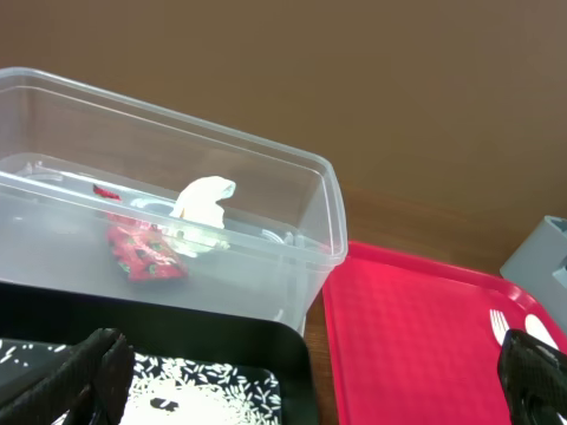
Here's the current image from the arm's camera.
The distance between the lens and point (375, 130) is 23.6 inches.
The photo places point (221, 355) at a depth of 11.1 inches.
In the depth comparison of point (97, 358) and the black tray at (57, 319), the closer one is point (97, 358).
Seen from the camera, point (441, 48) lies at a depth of 21.1 inches.
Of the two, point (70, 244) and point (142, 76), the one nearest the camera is point (70, 244).
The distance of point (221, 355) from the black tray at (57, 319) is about 4.3 inches.
